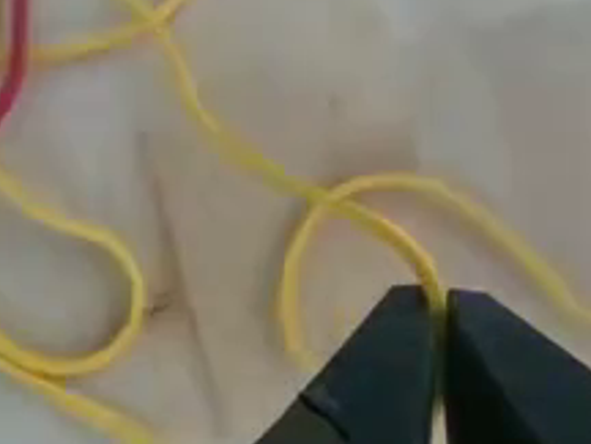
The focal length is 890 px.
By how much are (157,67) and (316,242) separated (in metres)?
0.039

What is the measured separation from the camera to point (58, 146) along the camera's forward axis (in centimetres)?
14.8

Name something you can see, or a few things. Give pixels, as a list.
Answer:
- yellow rubber band [562, 294]

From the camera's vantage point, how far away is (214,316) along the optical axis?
15.2 centimetres

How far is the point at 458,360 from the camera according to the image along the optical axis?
91mm

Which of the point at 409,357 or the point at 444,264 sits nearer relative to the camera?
the point at 409,357

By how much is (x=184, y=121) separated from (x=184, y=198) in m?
0.013

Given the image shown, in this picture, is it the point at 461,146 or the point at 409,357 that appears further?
the point at 461,146

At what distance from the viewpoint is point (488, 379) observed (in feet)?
0.270

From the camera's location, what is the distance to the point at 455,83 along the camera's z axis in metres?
0.153

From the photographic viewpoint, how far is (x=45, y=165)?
0.148 meters

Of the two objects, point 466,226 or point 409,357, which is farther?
point 466,226

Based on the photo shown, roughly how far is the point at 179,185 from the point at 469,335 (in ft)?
0.238

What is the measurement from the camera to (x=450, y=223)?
15.5 cm

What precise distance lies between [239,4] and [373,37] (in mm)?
23

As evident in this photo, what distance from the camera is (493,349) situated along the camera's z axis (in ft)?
0.284

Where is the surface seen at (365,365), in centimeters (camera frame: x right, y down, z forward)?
(0.7, 1.3, 8.2)

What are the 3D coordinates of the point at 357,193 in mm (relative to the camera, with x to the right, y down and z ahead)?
(11, -5, 153)
